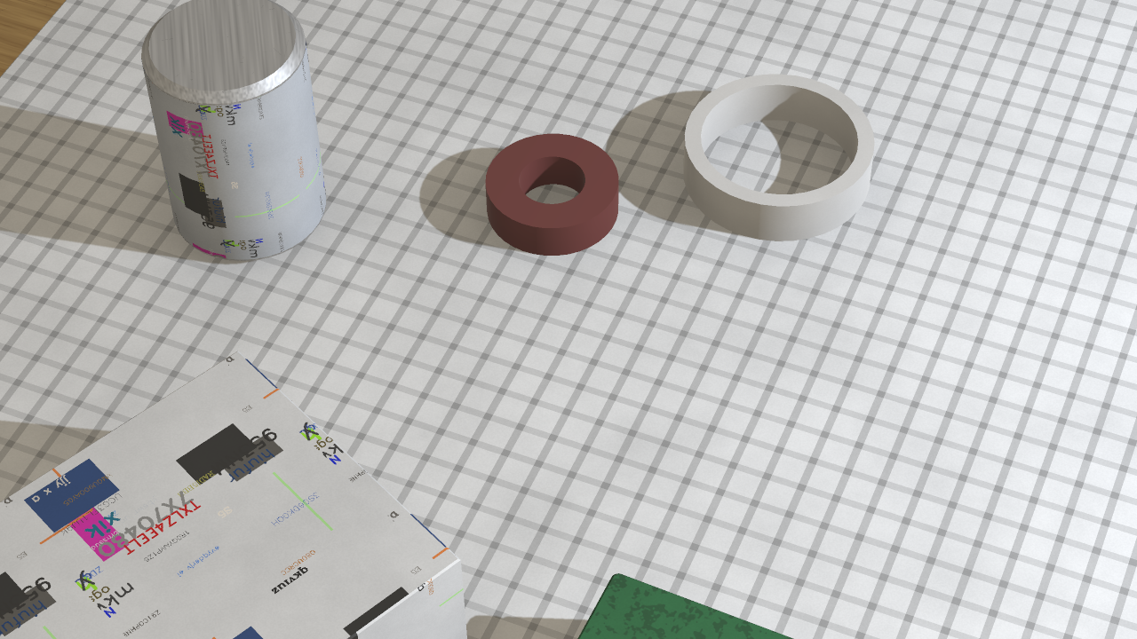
Question: please estimate depth for the can at (235, 126)
In centimetres, please.
Answer: Around 102.0 cm.

Question: please estimate depth for the point at (329, 604)
In centimetres, please.
Answer: Around 88.2 cm.

Question: please estimate depth for the point at (315, 181)
In centimetres, please.
Answer: Around 108.2 cm.

